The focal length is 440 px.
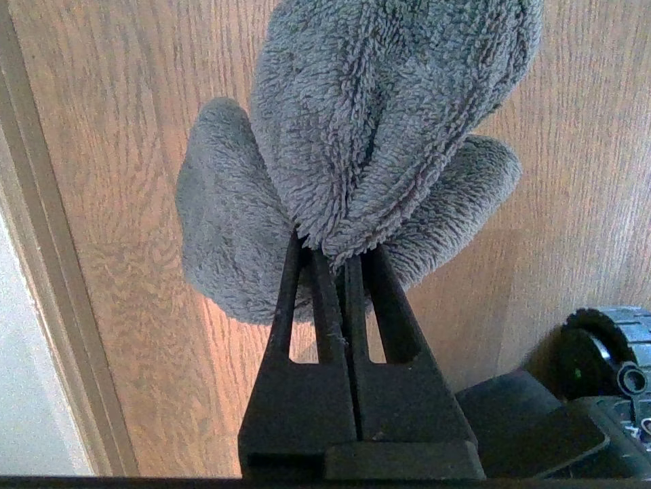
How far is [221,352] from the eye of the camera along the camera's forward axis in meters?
0.545

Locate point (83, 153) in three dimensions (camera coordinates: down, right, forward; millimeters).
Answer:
(-93, -246, 433)

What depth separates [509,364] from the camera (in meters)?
0.580

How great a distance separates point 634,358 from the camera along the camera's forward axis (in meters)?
0.440

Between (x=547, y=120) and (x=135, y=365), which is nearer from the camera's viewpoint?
(x=547, y=120)

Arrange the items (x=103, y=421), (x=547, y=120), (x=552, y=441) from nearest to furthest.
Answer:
1. (x=552, y=441)
2. (x=547, y=120)
3. (x=103, y=421)

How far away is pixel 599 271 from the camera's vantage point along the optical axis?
533 mm

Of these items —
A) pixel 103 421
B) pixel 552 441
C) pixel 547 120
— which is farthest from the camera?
pixel 103 421

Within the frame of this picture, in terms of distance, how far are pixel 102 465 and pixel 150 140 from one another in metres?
0.414

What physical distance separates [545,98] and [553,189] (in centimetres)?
9.8

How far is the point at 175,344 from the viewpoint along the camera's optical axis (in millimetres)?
536

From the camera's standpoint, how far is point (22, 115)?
39.2cm

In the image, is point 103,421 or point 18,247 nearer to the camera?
point 18,247

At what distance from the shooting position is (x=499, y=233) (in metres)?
0.506

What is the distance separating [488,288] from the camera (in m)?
0.534

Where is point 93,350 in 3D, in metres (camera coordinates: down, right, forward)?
(0.127, -0.277, 0.505)

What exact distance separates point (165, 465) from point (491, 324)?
493 mm

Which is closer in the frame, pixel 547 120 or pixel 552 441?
pixel 552 441

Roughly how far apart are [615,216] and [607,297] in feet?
0.343

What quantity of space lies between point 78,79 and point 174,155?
0.111m

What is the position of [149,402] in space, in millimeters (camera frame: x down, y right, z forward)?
(211, -236, 571)

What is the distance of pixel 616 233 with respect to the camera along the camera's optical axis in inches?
20.28

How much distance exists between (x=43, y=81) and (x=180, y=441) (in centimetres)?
47.9
